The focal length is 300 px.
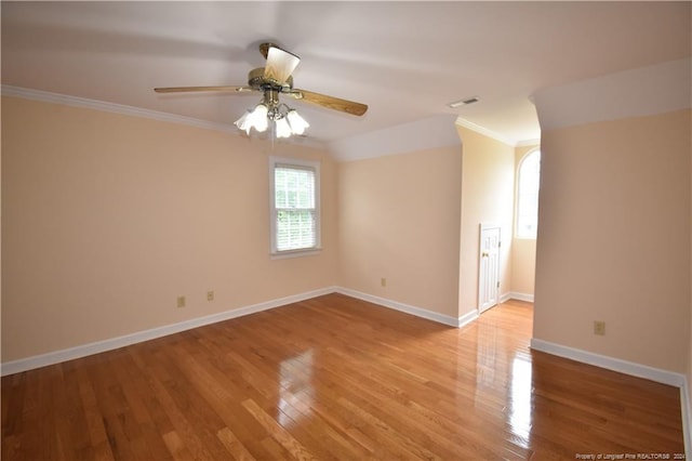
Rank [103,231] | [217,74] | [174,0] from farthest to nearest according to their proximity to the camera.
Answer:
[103,231]
[217,74]
[174,0]

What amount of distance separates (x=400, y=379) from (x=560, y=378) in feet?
4.23

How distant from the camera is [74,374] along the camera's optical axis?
2.50m

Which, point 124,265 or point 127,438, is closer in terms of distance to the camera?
point 127,438

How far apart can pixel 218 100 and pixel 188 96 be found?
249mm

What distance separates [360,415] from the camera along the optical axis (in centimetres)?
200

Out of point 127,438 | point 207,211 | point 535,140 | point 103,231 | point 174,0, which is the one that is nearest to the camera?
point 174,0

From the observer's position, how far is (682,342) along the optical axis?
2.27 m

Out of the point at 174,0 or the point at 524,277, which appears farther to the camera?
the point at 524,277

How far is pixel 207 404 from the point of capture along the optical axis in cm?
212

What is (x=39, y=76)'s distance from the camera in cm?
223

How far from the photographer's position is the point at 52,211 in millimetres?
2631

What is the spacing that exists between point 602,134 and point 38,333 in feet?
16.8

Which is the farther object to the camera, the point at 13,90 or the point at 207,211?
the point at 207,211

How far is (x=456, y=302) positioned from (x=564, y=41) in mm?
2618

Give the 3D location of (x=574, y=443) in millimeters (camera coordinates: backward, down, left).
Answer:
(-1747, 1230, -1324)

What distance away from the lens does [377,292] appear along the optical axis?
4371 mm

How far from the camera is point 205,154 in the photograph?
11.4 ft

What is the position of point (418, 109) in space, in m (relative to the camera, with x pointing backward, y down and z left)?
(-3.04, -1.22, -0.74)

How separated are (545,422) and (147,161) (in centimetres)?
399

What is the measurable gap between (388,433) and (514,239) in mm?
3739

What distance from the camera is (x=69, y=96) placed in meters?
2.62

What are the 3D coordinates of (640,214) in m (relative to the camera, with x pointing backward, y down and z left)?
(-2.40, -0.12, -2.35)
